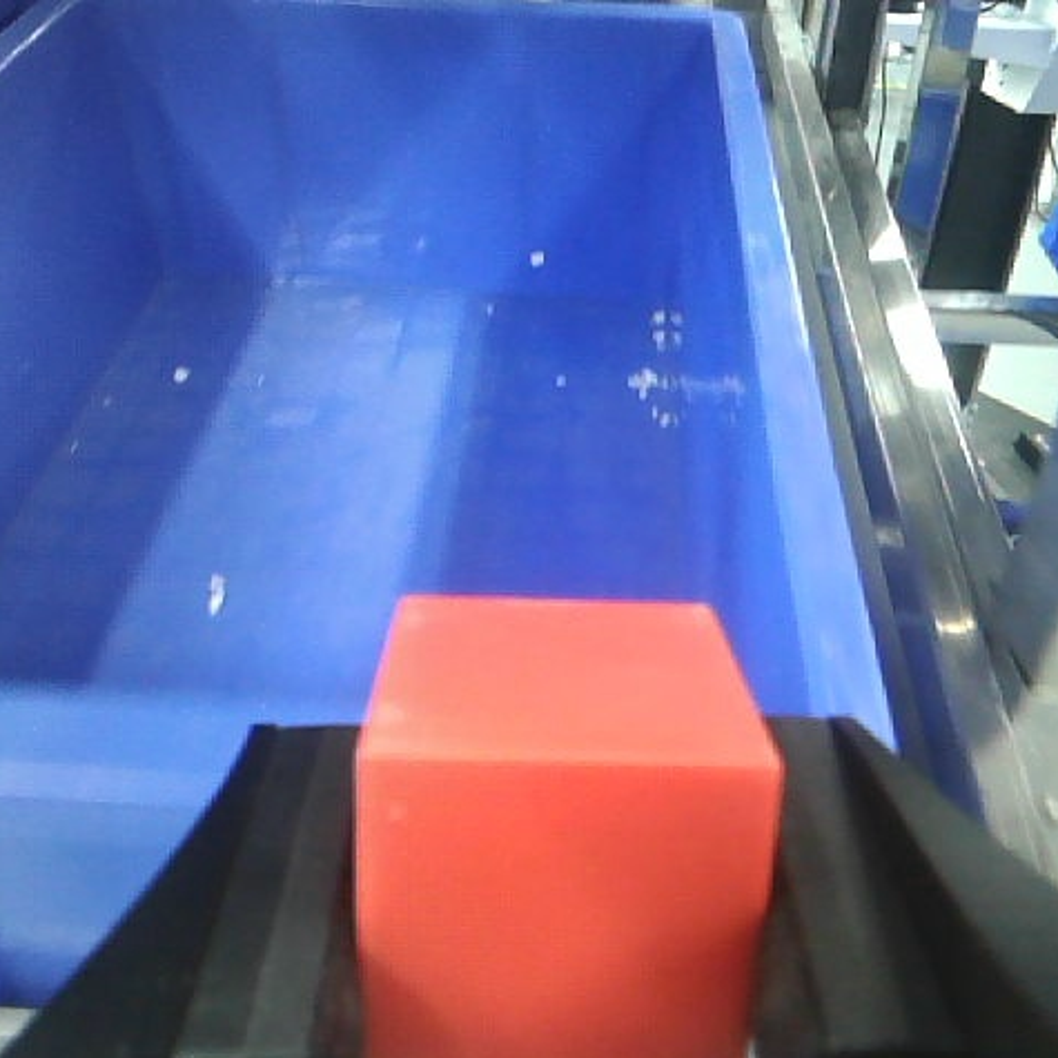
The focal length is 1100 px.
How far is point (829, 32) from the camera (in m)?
0.95
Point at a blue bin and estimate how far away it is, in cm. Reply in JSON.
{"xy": [261, 321], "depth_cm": 64.7}
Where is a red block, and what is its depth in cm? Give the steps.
Position in the image: (573, 769)
Opposite edges: (357, 833), (776, 833)
Size in pixels = 776 − 357 = 419 px
Physical size ≈ 3.2 cm
Distance = focal length × physical size ÷ size in pixels = 1100 × 3.2 ÷ 419 = 8.4 cm
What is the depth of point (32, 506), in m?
0.52
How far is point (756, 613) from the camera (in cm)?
31.9
